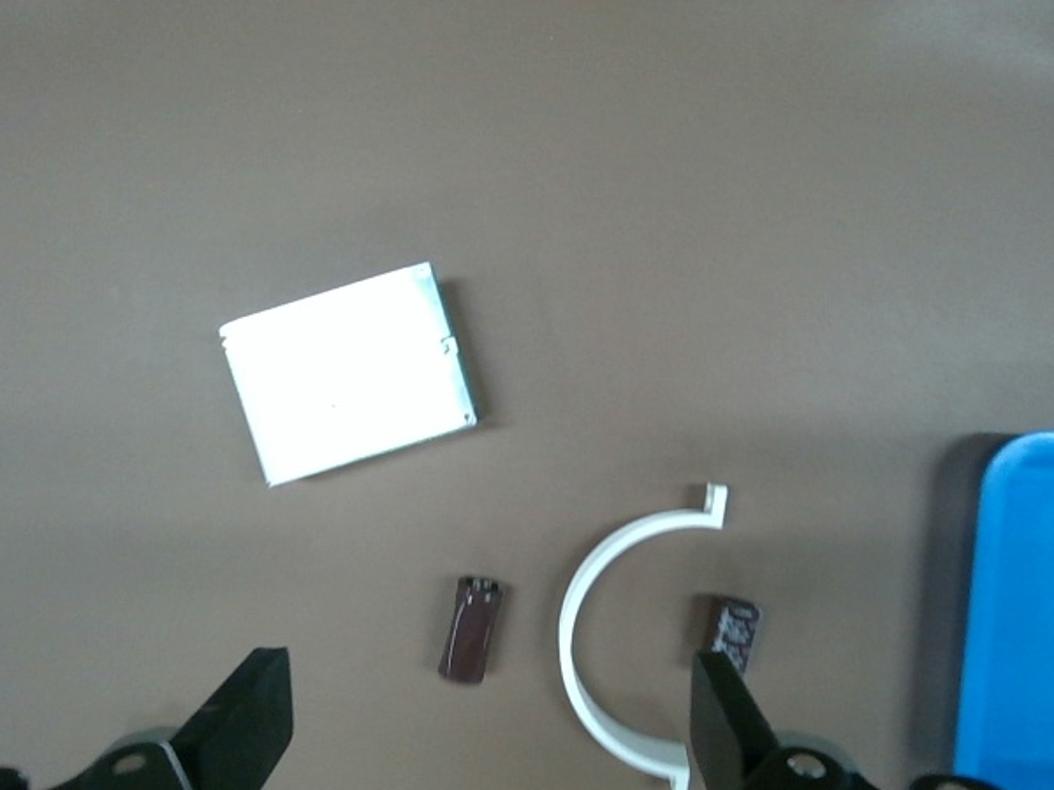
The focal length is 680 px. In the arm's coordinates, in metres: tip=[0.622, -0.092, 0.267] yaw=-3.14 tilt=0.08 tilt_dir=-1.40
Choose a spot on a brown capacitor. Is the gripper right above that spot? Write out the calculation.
Brown capacitor: pixel (479, 593)
Going straight down, the gripper lands at: (524, 521)
Offset right in the picture ≈ -0.028 m
Offset up in the picture ≈ -0.042 m
Picture right, in the arm's axes = (cos(yaw), sin(yaw)) = (cos(-3.14), sin(-3.14)) = (-1.000, -0.002)
Picture up, in the arm's axes = (-sin(yaw), cos(yaw)) = (0.002, -1.000)
Move = offset right × picture right + offset up × picture up = -0.028 × (-1.000, -0.002) + (-0.042) × (0.002, -1.000) = (0.028, 0.042) m
Target = tip + move = (0.622, -0.092) + (0.028, 0.042) = (0.650, -0.050) m
Length of the move = √(0.028² + 0.042²) = 0.050 m
Lined up (within 0.02 m)? 0.050 ≥ 0.02, so no
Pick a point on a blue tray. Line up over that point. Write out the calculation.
Blue tray: pixel (1026, 672)
Going straight down, the gripper lands at: (524, 521)
Offset right in the picture ≈ 0.321 m
Offset up in the picture ≈ -0.105 m
Picture right, in the arm's axes = (cos(yaw), sin(yaw)) = (cos(-3.14), sin(-3.14)) = (-1.000, -0.002)
Picture up, in the arm's axes = (-sin(yaw), cos(yaw)) = (0.002, -1.000)
Move = offset right × picture right + offset up × picture up = 0.321 × (-1.000, -0.002) + (-0.105) × (0.002, -1.000) = (-0.321, 0.104) m
Target = tip + move = (0.622, -0.092) + (-0.321, 0.104) = (0.301, 0.012) m
Length of the move = √((-0.321)² + 0.104²) = 0.337 m
Lined up before moving (within 0.02 m)? 0.337 ≥ 0.02, so no
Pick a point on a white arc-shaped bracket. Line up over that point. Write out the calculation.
White arc-shaped bracket: pixel (662, 757)
Going straight down, the gripper lands at: (524, 521)
Offset right in the picture ≈ 0.084 m
Offset up in the picture ≈ -0.148 m
Picture right, in the arm's axes = (cos(yaw), sin(yaw)) = (cos(-3.14), sin(-3.14)) = (-1.000, -0.002)
Picture up, in the arm's axes = (-sin(yaw), cos(yaw)) = (0.002, -1.000)
Move = offset right × picture right + offset up × picture up = 0.084 × (-1.000, -0.002) + (-0.148) × (0.002, -1.000) = (-0.084, 0.148) m
Target = tip + move = (0.622, -0.092) + (-0.084, 0.148) = (0.538, 0.056) m
Length of the move = √((-0.084)² + 0.148²) = 0.170 m
Lined up before moving (within 0.02 m)? 0.170 ≥ 0.02, so no
